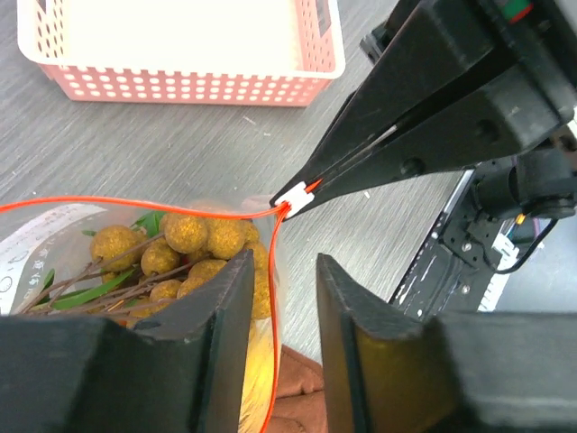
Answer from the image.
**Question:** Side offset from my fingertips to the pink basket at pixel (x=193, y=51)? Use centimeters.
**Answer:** Roughly 11.2 cm to the left for the pink basket at pixel (x=193, y=51).

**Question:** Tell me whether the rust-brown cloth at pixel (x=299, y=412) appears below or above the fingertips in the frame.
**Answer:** The rust-brown cloth at pixel (x=299, y=412) appears below the fingertips in the frame.

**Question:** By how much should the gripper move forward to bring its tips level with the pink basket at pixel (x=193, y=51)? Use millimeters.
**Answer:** Roughly 331 mm.

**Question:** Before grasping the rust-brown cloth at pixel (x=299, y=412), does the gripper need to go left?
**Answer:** no

